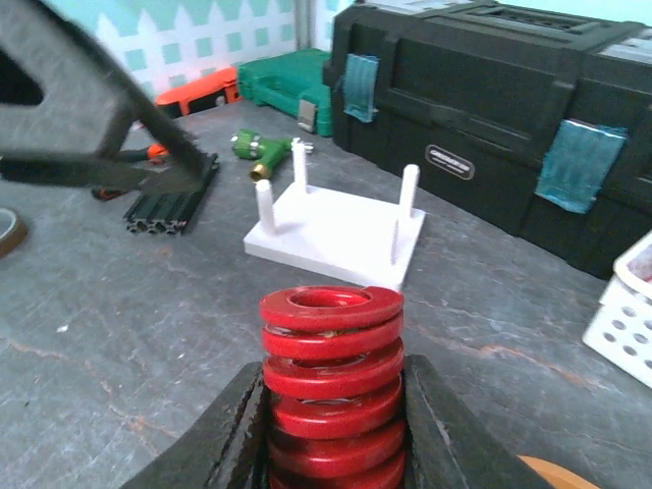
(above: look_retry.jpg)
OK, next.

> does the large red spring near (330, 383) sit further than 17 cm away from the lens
no
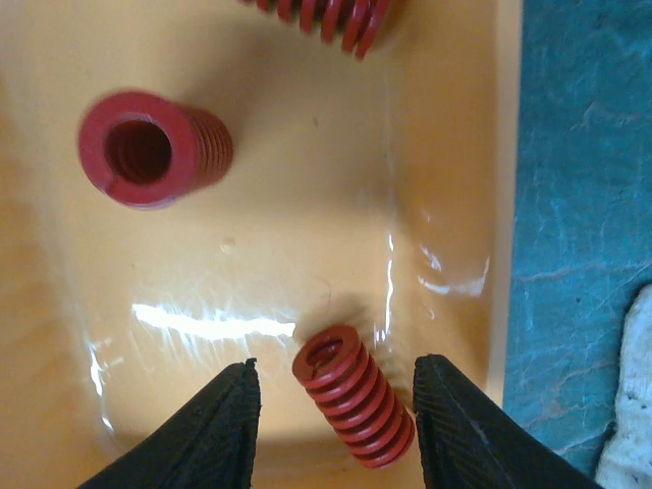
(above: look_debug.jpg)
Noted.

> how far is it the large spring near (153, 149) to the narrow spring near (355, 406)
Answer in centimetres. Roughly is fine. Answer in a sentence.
The vector from the large spring near (153, 149) to the narrow spring near (355, 406) has a length of 11 cm.
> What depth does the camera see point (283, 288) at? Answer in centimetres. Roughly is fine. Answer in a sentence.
From the viewpoint of this photo, point (283, 288) is 17 cm away.
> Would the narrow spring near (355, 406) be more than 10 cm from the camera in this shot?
yes
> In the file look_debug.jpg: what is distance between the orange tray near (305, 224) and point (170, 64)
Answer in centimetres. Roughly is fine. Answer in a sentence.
The vector from the orange tray near (305, 224) to point (170, 64) has a length of 8 cm.
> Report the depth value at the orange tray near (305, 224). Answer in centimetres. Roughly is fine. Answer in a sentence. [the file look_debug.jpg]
The camera is separated from the orange tray near (305, 224) by 16 cm.
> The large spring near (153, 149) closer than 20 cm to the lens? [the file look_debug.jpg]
yes
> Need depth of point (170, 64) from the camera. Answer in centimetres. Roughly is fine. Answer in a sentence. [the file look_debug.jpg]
The camera depth at point (170, 64) is 14 cm.
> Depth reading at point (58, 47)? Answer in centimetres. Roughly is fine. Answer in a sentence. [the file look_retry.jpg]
The camera is separated from point (58, 47) by 13 cm.
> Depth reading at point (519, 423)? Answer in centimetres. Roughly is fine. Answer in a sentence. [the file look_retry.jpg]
The range from the camera to point (519, 423) is 26 cm.
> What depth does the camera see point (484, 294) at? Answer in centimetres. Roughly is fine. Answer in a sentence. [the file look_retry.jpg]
Measured from the camera, point (484, 294) is 35 cm away.
